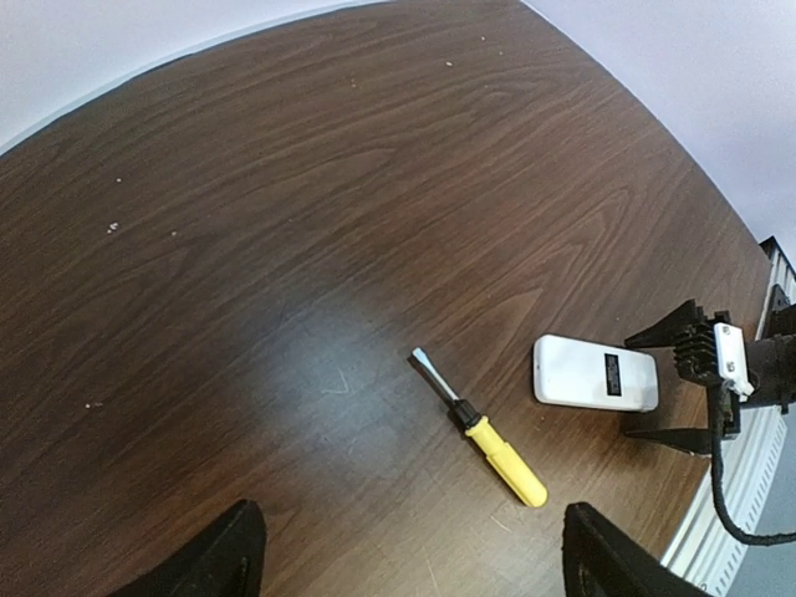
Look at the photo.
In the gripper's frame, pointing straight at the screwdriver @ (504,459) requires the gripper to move down.
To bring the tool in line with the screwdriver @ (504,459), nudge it right.
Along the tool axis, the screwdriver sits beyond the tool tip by 14.6 cm.
